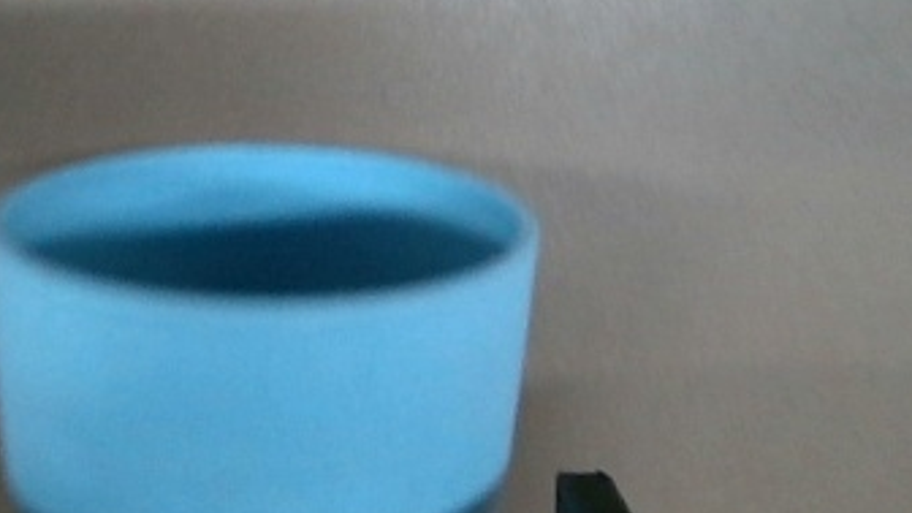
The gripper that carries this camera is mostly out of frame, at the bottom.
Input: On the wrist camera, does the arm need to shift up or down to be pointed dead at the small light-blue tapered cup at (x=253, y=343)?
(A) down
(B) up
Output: B
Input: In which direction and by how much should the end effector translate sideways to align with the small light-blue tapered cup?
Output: 0.3 cm to the right
